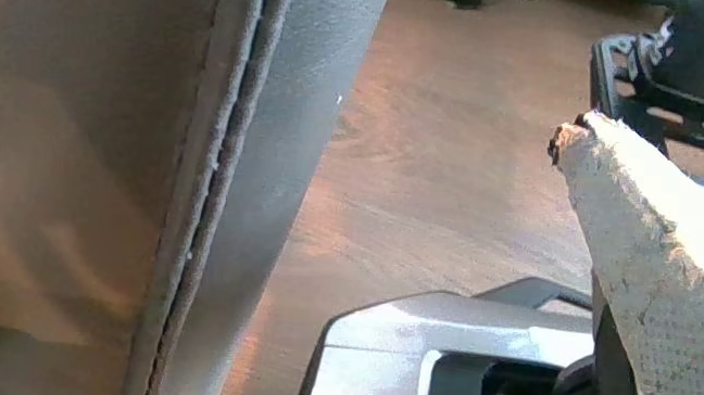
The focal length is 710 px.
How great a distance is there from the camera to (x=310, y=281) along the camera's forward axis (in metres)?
1.020

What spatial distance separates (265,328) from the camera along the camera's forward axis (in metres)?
0.940

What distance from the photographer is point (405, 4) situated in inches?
67.81

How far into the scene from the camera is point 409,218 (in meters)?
1.194

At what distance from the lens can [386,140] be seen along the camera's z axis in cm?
132.6

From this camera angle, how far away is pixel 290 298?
98.5 cm

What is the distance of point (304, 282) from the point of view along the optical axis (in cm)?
101.7

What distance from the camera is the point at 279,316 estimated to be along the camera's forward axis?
96.1 cm

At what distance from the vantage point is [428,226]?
1198mm
